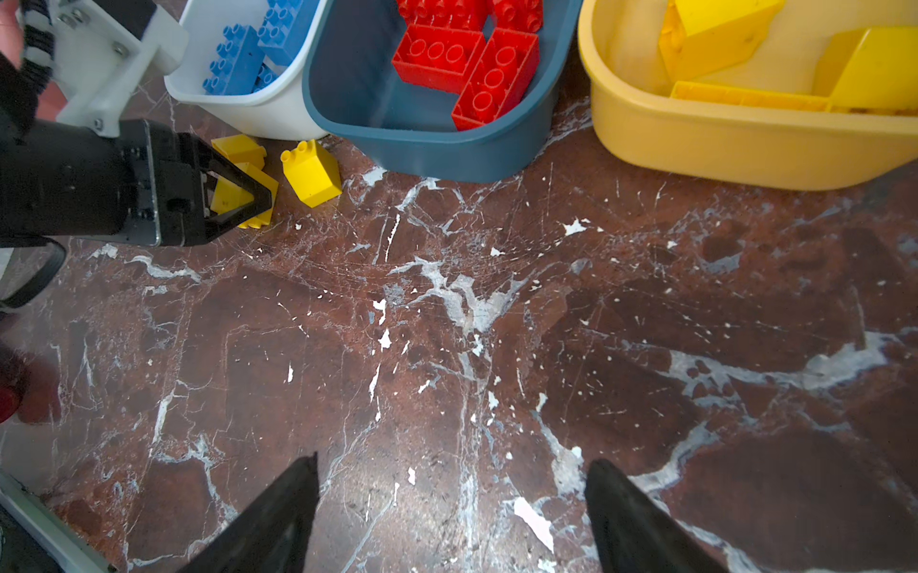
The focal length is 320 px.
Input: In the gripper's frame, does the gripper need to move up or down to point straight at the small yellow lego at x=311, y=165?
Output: up
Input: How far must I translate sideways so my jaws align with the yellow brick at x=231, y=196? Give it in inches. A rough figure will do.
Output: 7 in left
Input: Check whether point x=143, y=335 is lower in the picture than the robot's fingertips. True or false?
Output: false
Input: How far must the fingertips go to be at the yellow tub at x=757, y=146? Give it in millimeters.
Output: 175 mm
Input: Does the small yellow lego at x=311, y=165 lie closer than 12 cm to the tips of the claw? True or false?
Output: false
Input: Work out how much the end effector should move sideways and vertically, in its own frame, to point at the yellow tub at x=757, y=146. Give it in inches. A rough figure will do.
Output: 5 in right and 3 in up
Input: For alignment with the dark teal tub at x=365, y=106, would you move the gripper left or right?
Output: left
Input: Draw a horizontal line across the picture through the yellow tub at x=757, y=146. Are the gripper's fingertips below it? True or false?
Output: true
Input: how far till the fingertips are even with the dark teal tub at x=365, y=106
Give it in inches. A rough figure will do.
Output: 9 in
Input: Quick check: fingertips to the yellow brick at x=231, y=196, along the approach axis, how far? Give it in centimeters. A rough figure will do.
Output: 21 cm
